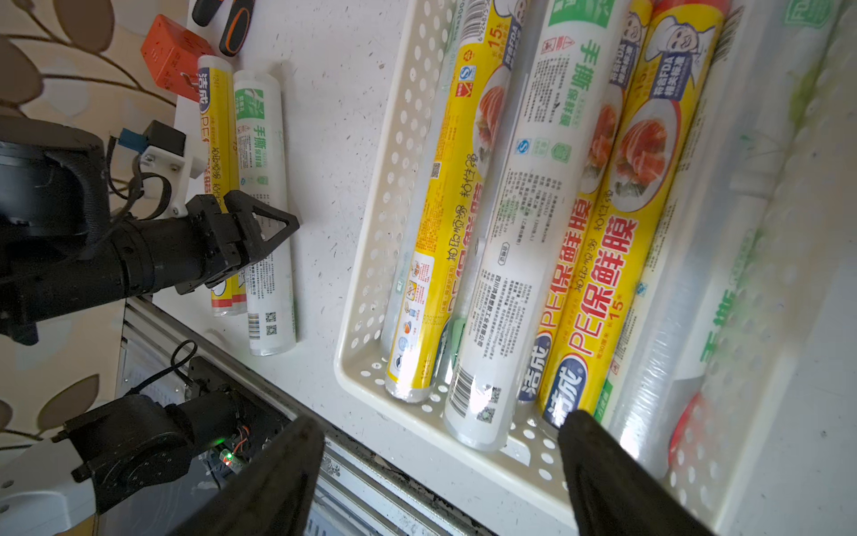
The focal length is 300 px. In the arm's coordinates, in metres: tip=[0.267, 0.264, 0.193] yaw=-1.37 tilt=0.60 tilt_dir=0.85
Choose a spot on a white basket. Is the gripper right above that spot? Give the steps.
White basket: pixel (371, 260)
Where the gripper would land: (495, 350)
Offset right in the picture ≈ -0.106 m
Offset up in the picture ≈ 0.055 m
Picture right, in the arm's axes = (cos(yaw), sin(yaw)) = (cos(-1.37), sin(-1.37)) = (0.199, -0.980)
Picture up, in the arm's axes = (-sin(yaw), cos(yaw)) = (0.980, 0.199)
Move = offset right * picture right + offset up * picture up = -0.106 * (0.199, -0.980) + 0.055 * (0.980, 0.199) = (0.033, 0.115) m
New position = tip + move = (0.267, 0.264) + (0.033, 0.115) = (0.300, 0.379) m
Length of the move = sqrt(0.033^2 + 0.115^2) = 0.120 m
Lined up (within 0.02 m)? 0.120 >= 0.02, so no
